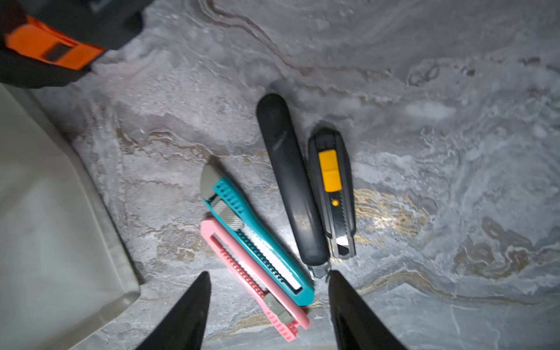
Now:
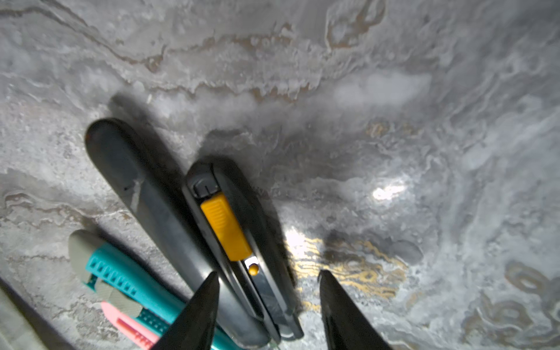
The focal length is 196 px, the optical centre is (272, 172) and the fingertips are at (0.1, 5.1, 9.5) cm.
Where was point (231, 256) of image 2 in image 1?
[327, 188]
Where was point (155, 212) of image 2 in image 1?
[287, 153]
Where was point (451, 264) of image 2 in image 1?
[453, 216]
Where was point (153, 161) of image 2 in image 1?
[292, 124]
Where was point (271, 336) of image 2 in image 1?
[332, 255]
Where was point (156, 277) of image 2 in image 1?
[251, 207]
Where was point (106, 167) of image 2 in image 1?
[266, 121]
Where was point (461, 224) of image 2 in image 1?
[461, 191]
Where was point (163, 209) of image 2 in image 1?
[292, 152]
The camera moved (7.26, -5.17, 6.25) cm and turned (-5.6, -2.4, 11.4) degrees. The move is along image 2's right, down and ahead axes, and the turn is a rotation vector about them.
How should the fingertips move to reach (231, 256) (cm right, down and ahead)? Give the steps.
Match in image 1: (327, 188)
Lens distortion: small
Corrected for the turn = (327, 188) rotated by (5.6, 2.4, -11.4) degrees = (336, 157)
Parallax in x = 336 - 231 = 105 px
Pixels from centre = 336 - 272 = 64 px
Depth = (focal length · move right - pixels from centre · move ahead) / parallax = (196 · 7.26 - 64 · 6.25) / 105 = (1422.96 - 400) / 105 = 1022.96 / 105 = 9.7 cm
Right of the camera ≈ -2.0 cm
Down from the camera ≈ 3.9 cm
Offset = (right, down, depth) - fingertips = (-2.0, 3.9, 9.7) - (0.1, 5.1, 9.5) = (-2.1, -1.2, 0.2) cm
If I closed now, would that point be between the fingertips? maybe
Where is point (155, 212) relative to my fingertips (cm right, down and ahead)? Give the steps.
Match in image 1: (287, 153)
Lens distortion: small
Corrected for the turn = (287, 153) rotated by (5.6, 2.4, -11.4) degrees = (289, 130)
Parallax in x = 289 - 155 = 134 px
Pixels from centre = 289 - 272 = 17 px
Depth = (focal length · move right - pixels from centre · move ahead) / parallax = (196 · 7.26 - 17 · 6.25) / 134 = (1422.96 - 106.25) / 134 = 1316.71 / 134 = 9.8 cm
Right of the camera = (x - centre x) · depth / focal length = (155 - 272) · 9.8 / 196 = -5.9 cm
Down from the camera = (y - centre y) · depth / focal length = (212 - 172) · 9.8 / 196 = 2.0 cm
Offset = (right, down, depth) - fingertips = (-5.9, 2.0, 9.8) - (0.1, 5.1, 9.5) = (-6.0, -3.1, 0.3) cm
If I closed now, would that point be between the fingertips? no
